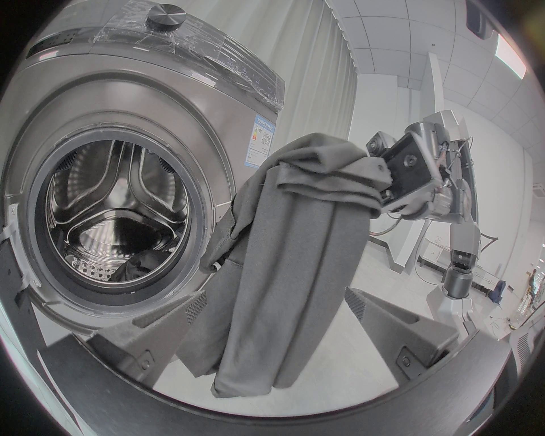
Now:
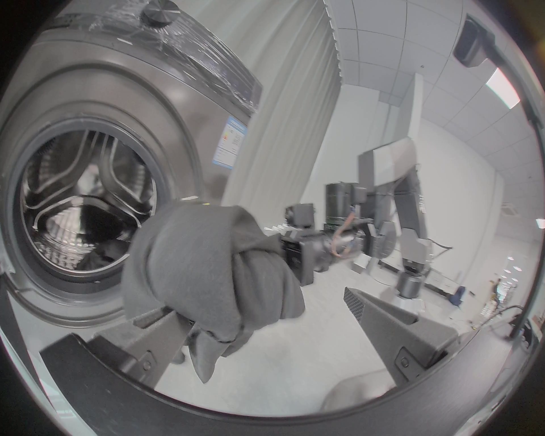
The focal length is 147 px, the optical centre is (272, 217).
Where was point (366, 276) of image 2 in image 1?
[407, 275]
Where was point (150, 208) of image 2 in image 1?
[184, 217]
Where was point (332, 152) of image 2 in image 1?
[359, 145]
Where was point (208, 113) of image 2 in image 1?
[234, 113]
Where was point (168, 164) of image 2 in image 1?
[198, 169]
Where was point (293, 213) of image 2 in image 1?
moved
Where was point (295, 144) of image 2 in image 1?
hidden
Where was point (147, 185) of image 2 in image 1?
[180, 195]
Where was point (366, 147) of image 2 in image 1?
[393, 136]
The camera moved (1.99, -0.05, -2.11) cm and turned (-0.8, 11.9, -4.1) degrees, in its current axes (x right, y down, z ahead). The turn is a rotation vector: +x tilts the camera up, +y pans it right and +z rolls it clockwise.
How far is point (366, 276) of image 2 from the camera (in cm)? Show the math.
Same point in image 1: (407, 275)
Lens distortion: too large to triangulate
Estimated depth ≈ 157.8 cm
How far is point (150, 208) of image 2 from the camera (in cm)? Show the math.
Same point in image 1: (184, 217)
Lens distortion: too large to triangulate
Estimated depth ≈ 46.5 cm
